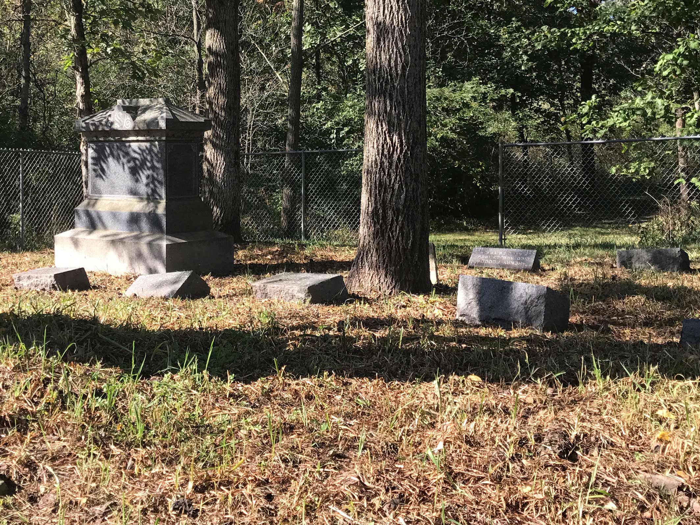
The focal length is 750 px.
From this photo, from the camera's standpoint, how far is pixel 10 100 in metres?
20.2

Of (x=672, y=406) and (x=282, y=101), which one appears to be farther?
(x=282, y=101)

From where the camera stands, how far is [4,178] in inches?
539

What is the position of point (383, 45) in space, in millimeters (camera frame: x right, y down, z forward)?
(321, -2092, 7285)

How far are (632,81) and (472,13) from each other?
222 inches

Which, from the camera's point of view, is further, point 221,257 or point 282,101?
point 282,101

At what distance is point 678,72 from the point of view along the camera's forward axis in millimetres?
13265

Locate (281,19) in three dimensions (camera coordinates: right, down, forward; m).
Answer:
(-1.67, -5.94, 18.37)

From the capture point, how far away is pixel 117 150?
30.9 ft

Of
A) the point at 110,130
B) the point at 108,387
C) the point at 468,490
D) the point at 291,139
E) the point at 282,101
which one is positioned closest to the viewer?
the point at 468,490

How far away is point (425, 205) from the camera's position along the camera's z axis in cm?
756

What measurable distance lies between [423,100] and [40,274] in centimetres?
424

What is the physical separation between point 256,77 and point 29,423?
1580 centimetres

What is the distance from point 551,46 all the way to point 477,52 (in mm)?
2669

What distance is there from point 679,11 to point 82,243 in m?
10.7

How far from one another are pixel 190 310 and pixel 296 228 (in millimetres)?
9475

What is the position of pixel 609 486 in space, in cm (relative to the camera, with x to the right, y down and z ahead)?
(107, 92, 315)

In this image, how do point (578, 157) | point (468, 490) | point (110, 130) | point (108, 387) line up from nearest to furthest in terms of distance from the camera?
1. point (468, 490)
2. point (108, 387)
3. point (110, 130)
4. point (578, 157)

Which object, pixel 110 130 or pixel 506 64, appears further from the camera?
pixel 506 64

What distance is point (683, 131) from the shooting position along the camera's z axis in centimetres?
1546

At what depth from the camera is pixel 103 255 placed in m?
9.26

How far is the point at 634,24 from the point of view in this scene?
574 inches

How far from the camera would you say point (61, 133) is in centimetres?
2078
